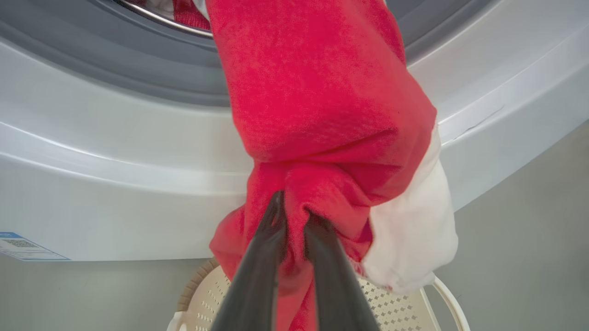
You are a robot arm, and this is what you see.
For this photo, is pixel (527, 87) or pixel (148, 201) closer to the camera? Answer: pixel (527, 87)
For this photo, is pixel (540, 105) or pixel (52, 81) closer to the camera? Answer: pixel (52, 81)
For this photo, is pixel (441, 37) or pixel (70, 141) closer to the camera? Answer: pixel (441, 37)
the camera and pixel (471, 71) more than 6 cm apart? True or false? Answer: true
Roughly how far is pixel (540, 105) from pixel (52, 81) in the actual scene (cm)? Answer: 31.8 cm
